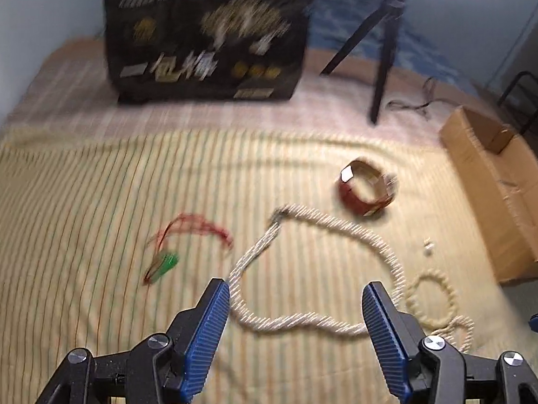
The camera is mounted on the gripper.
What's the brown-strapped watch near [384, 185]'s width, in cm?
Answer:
5.7 centimetres
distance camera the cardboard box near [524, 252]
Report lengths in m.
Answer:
0.230 metres
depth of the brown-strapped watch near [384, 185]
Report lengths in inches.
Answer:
11.3 inches
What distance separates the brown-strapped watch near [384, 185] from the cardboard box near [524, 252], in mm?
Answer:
176 millimetres
